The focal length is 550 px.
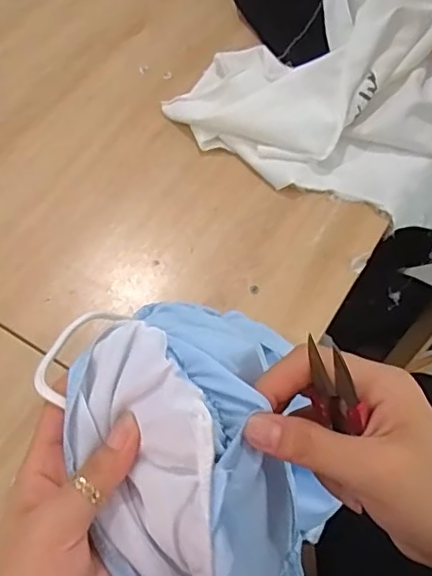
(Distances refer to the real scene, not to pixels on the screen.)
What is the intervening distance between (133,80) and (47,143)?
0.407ft

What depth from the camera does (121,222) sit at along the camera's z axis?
20.25 inches

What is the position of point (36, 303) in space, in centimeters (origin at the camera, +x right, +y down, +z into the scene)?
(-15.6, 1.4, 47.3)

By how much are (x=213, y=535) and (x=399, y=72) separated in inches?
19.76

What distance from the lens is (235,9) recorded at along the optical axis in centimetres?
64.9

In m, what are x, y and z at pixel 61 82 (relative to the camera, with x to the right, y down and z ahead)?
(-0.161, -0.214, 0.584)

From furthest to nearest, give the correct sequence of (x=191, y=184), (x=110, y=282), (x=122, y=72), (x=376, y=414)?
(x=122, y=72), (x=191, y=184), (x=110, y=282), (x=376, y=414)

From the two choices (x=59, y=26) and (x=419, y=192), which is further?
(x=59, y=26)

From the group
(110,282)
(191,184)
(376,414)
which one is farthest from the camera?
(191,184)

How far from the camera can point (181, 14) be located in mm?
651

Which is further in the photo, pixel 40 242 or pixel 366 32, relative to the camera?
pixel 366 32

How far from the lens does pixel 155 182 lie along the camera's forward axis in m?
0.537

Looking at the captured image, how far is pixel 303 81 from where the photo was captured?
551mm

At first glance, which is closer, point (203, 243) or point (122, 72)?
point (203, 243)

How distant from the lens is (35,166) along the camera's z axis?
1.754 feet

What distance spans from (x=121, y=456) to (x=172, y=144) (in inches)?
15.37

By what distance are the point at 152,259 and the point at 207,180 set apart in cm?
10.2

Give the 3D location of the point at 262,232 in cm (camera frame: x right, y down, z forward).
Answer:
(4.3, -5.1, 51.8)

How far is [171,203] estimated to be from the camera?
52.5cm

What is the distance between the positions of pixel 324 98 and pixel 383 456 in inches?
16.11

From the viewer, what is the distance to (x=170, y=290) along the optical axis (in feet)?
1.586

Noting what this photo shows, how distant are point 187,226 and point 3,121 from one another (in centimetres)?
21.7

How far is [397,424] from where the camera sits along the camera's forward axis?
229 millimetres
